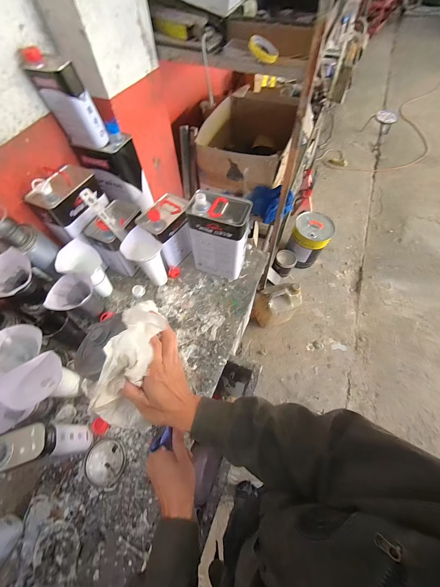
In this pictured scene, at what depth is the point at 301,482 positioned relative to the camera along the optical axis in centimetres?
30.2

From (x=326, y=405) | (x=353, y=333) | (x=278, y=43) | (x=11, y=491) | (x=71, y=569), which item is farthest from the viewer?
(x=353, y=333)

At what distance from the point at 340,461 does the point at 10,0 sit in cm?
103.4

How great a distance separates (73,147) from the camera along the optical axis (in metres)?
0.70

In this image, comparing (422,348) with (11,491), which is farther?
(422,348)

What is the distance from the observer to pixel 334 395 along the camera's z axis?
4.657 ft

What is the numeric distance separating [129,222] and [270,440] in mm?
676

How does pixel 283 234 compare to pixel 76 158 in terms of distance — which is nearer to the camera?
pixel 76 158

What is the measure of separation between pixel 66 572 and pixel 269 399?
3.685 ft

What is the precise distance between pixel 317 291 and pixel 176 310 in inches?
51.04

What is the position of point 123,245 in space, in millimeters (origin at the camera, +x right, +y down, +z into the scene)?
(-282, -141, 683)

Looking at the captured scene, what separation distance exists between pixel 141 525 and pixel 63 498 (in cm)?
19.2

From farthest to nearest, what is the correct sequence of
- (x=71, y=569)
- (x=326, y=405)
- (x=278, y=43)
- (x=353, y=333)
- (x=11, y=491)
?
(x=353, y=333) > (x=326, y=405) > (x=278, y=43) > (x=11, y=491) > (x=71, y=569)

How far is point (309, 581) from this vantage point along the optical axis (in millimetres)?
202

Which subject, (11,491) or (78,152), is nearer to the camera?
(11,491)

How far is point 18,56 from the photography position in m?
0.52

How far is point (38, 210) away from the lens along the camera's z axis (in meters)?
0.67

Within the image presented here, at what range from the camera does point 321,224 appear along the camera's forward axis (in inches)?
60.97

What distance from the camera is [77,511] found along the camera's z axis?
517mm

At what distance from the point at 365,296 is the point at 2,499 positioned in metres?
2.00

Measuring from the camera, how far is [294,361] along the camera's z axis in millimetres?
1501

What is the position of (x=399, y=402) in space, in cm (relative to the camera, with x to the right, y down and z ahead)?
(105.5, 64.0, 137.9)

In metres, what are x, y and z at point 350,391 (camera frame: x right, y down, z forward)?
(0.791, 0.592, 1.417)
